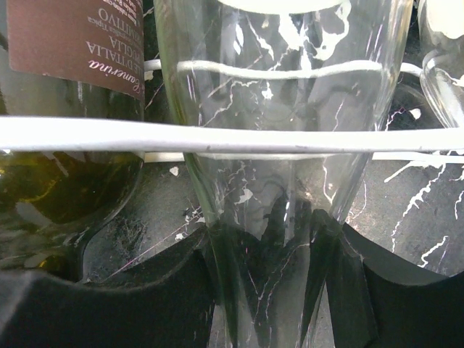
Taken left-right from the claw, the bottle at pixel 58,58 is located 5.5 cm to the left.
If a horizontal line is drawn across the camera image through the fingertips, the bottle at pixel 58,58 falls above it.
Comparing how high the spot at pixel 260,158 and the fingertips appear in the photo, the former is higher.
